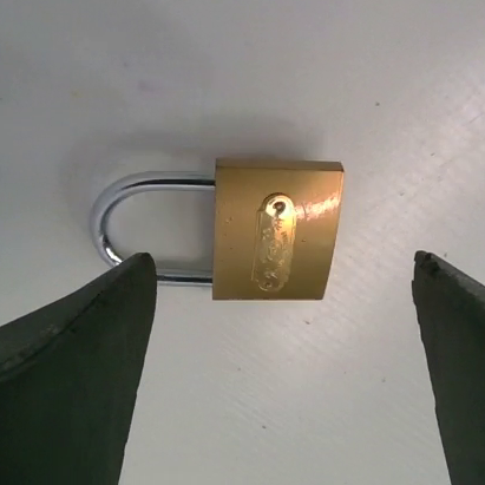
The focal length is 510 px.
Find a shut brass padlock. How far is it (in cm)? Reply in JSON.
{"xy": [277, 229], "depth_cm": 21.0}
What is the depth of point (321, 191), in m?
0.207
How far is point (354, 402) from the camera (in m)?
0.258
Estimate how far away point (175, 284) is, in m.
0.229
